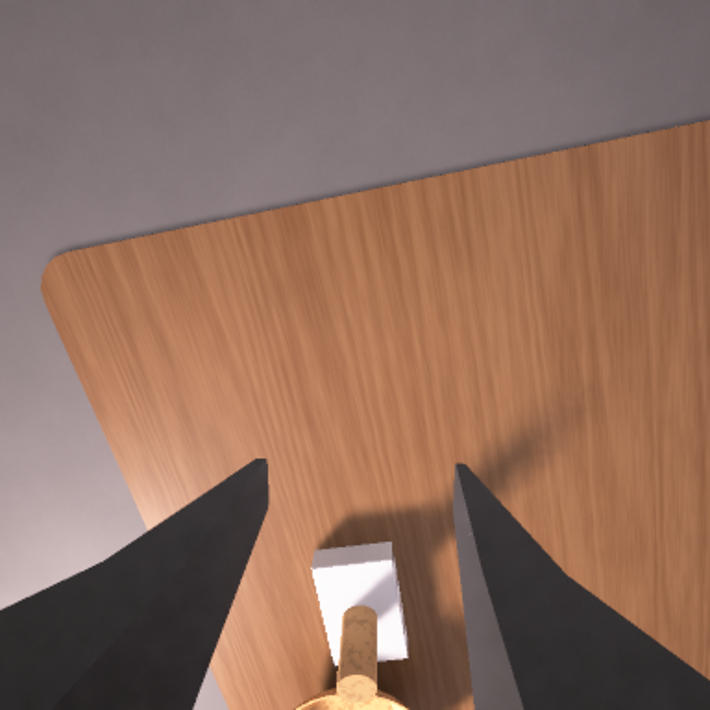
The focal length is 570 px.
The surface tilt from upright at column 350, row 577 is 90 deg.
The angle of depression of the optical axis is 67 deg.
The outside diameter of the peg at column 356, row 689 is 0.018 m.
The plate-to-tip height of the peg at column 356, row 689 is 0.038 m.
